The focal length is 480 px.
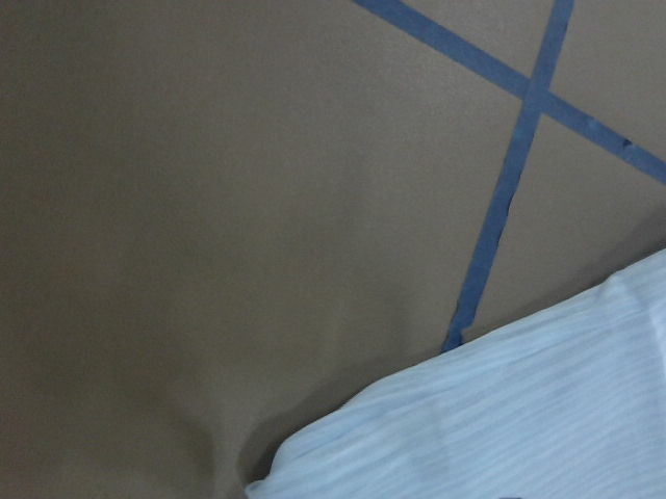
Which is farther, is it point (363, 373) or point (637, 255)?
point (637, 255)

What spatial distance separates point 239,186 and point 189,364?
0.201 feet

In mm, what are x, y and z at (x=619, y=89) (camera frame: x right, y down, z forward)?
(129, -73, 217)

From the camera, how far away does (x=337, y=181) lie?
0.576 ft

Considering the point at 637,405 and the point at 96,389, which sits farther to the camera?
the point at 637,405

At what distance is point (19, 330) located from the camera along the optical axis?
0.14 meters

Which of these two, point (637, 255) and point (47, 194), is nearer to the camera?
point (47, 194)

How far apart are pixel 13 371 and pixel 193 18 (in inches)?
4.90

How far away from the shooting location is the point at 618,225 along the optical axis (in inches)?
8.51

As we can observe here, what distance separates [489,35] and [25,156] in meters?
0.17

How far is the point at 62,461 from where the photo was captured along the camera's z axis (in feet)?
0.48

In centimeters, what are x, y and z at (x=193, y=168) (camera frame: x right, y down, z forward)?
(-4.6, -2.8, 16.0)

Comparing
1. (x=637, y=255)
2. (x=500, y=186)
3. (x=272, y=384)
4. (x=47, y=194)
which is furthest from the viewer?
(x=637, y=255)

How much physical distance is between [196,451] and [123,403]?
0.092ft

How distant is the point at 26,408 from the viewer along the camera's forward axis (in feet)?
0.47

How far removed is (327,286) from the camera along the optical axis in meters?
0.17

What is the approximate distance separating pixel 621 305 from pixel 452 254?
8.3 centimetres

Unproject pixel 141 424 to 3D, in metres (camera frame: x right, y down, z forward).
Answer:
(-0.061, 0.055, 0.153)

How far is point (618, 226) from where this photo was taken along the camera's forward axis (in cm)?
21.6

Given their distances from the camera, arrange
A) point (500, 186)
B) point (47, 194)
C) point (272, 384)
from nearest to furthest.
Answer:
point (47, 194) → point (272, 384) → point (500, 186)

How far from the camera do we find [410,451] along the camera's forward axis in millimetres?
178

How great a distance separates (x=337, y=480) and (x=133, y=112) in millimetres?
140

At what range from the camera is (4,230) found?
143 mm
